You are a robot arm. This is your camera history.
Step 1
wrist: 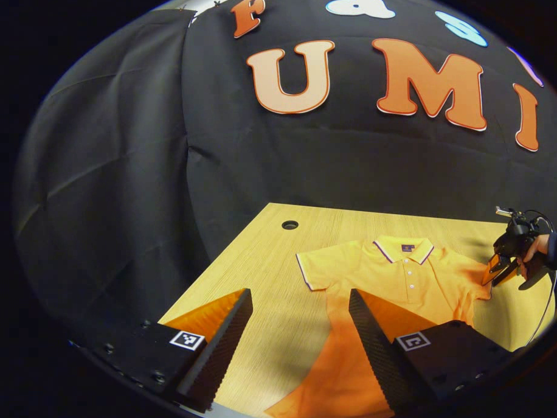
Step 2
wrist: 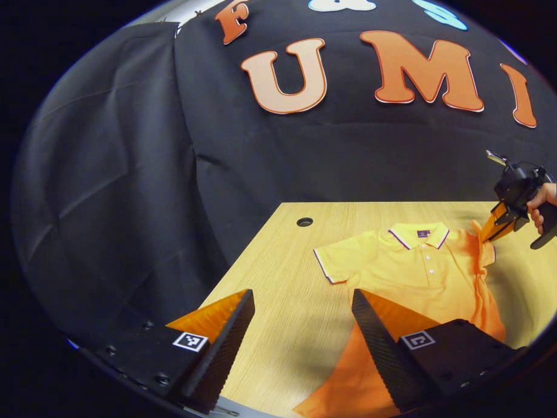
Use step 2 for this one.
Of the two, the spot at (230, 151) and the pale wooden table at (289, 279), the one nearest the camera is the pale wooden table at (289, 279).
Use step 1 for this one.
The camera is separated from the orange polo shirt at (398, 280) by 352 millimetres.
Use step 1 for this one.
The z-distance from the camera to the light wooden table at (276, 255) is 510 millimetres.
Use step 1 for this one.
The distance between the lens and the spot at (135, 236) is 527 millimetres.
